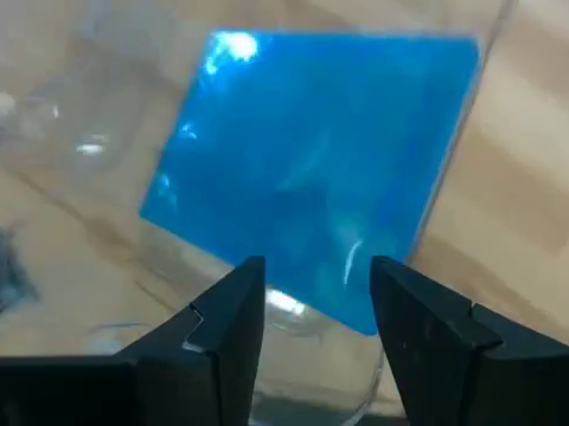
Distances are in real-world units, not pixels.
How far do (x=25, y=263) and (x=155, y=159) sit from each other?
4.79 inches

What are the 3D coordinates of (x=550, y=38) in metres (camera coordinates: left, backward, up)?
(-0.177, -0.251, 0.116)

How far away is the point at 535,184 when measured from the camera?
0.245 metres

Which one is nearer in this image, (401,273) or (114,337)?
(401,273)

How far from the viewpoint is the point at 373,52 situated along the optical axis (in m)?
0.264

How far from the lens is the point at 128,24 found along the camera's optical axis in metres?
0.286

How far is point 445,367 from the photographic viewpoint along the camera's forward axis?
71mm

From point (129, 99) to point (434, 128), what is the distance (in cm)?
21.5

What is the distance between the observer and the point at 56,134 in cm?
28.5

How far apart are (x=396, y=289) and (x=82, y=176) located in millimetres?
259

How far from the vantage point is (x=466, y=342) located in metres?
0.064

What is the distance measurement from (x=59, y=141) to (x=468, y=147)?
288mm

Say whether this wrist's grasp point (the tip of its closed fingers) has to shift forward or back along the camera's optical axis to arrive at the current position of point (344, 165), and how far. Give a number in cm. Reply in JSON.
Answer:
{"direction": "forward", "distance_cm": 15.1}

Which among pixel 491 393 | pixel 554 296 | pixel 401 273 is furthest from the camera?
pixel 554 296

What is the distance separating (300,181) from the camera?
10.34 inches

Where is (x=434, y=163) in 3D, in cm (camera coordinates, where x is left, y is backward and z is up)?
(-9.9, -25.4, 3.3)

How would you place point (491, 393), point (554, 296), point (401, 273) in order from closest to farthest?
point (491, 393) → point (401, 273) → point (554, 296)

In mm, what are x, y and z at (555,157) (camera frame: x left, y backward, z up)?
(-175, -245, 36)

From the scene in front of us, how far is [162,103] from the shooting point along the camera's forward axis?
0.912 ft

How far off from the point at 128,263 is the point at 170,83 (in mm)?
131

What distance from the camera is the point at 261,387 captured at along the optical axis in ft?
0.836

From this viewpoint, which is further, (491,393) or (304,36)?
(304,36)

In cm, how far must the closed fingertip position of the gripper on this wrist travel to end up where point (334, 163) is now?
16.2

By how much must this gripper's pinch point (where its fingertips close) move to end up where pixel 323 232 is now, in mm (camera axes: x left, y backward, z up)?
(-13, -149, 6)

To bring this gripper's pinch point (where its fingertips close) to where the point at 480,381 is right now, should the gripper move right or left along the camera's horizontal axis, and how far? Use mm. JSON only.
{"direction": "right", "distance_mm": 19}

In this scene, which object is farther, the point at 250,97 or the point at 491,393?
the point at 250,97

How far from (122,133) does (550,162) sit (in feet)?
0.957
